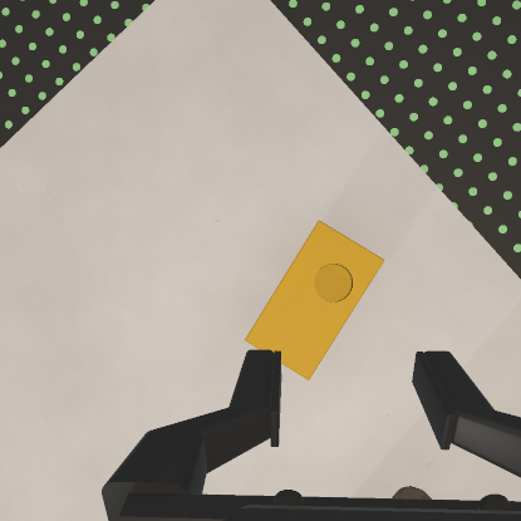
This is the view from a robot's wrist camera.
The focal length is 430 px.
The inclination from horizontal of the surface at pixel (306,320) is 0°.
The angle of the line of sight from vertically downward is 7°.
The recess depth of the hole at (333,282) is 6 millimeters.
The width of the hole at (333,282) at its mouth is 17 millimeters.
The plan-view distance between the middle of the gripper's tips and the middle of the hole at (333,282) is 26 millimeters.
